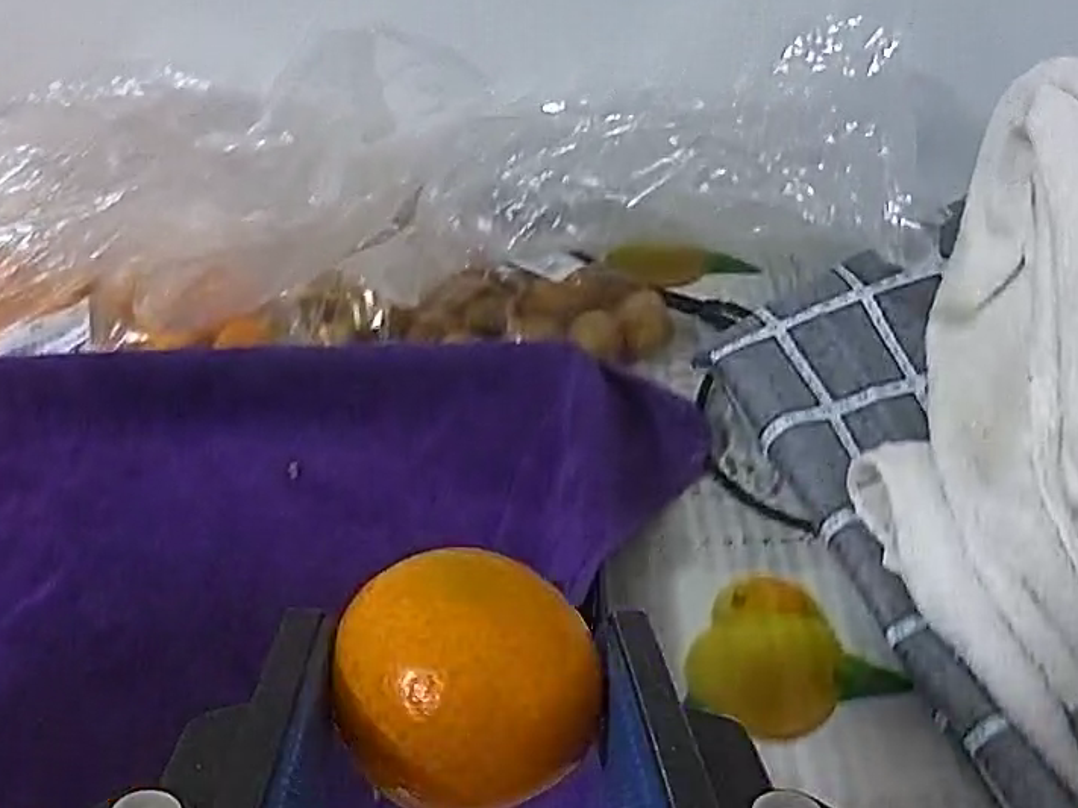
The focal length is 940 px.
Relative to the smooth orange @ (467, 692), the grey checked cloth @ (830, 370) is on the right in the image.
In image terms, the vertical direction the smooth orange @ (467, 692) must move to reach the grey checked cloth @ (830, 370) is up.
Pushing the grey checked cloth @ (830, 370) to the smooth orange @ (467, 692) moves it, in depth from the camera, closer
